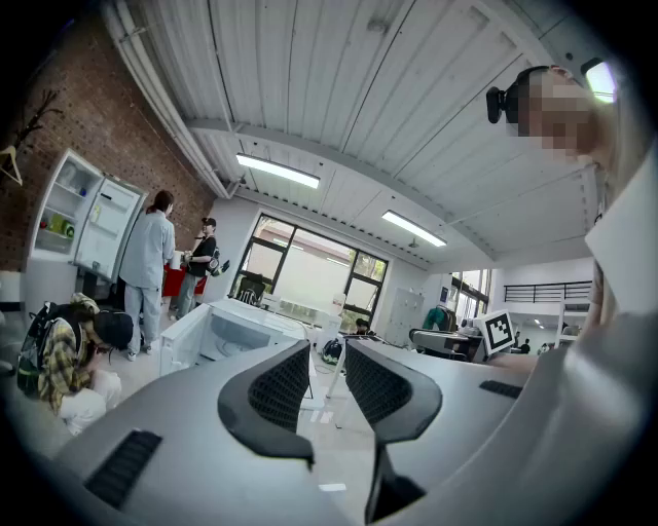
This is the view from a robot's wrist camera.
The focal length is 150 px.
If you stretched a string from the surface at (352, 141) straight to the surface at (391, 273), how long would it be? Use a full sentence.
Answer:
The actual distance between the surface at (352, 141) and the surface at (391, 273) is close to 330.9 centimeters.
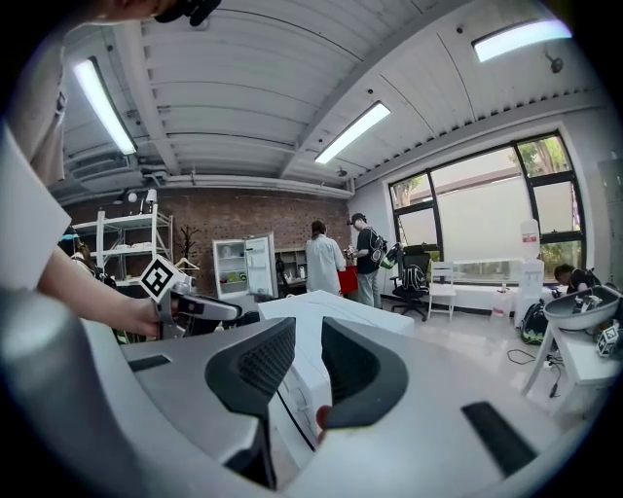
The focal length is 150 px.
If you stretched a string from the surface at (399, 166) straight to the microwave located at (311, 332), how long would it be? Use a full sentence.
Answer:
The actual distance between the surface at (399, 166) and the microwave located at (311, 332) is close to 338.3 centimeters.
